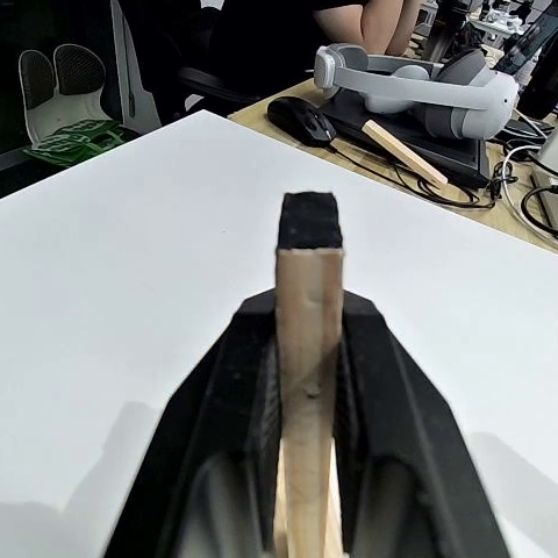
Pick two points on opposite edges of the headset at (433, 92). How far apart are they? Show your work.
Actual span ≈ 29.3 cm
Endpoints: (318, 87), (516, 97)
Span in the image = √((516 − 318)² + (97 − 87)²) = 198 px
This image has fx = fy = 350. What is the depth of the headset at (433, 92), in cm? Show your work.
Depth = focal length × actual span / span in the image = 350 × 29.3 / 198 = 51.8 cm
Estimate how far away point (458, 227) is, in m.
0.418
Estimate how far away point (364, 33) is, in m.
0.824
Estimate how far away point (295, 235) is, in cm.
6.5
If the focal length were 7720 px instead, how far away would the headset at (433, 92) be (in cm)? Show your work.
Depth = focal length × actual span / span in the image = 7720 × 29.3 / 198 = 1142.4 cm
